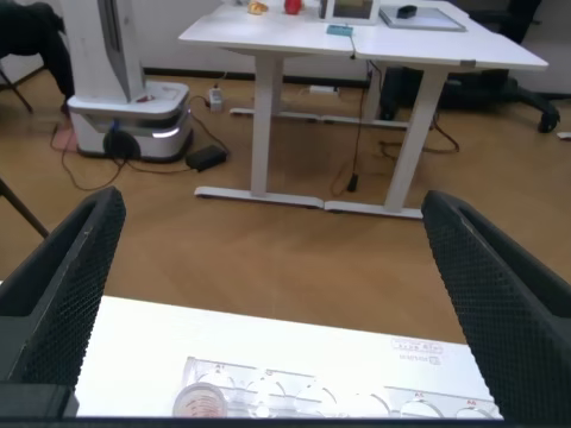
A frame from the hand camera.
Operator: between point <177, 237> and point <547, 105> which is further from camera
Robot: point <547, 105>
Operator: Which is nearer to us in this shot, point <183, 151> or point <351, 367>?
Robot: point <351, 367>
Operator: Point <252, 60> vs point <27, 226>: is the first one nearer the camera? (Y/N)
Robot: N
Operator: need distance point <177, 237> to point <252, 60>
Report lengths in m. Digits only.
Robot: 2.03
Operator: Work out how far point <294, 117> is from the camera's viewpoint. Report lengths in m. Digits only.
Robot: 2.57
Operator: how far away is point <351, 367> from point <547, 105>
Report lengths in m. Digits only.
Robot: 2.85
